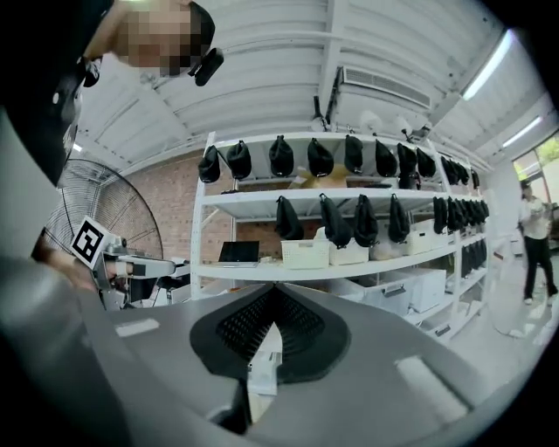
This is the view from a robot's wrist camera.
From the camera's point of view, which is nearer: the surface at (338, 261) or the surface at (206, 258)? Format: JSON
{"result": "surface at (338, 261)"}
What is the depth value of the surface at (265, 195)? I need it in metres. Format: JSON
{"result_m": 0.702}
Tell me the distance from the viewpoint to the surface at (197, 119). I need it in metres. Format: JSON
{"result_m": 1.444}
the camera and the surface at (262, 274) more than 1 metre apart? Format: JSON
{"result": false}
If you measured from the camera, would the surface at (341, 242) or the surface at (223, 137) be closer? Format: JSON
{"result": "surface at (341, 242)"}
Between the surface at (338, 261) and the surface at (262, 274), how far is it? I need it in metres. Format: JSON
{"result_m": 0.406}
